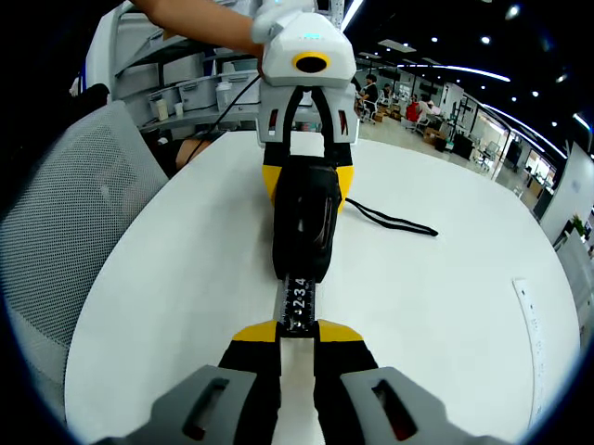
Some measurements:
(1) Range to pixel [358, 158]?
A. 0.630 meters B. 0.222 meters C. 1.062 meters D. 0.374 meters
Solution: D. 0.374 meters
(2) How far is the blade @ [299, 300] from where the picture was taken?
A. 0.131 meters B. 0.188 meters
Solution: A. 0.131 meters
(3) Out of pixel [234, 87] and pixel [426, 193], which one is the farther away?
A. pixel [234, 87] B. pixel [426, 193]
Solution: A. pixel [234, 87]
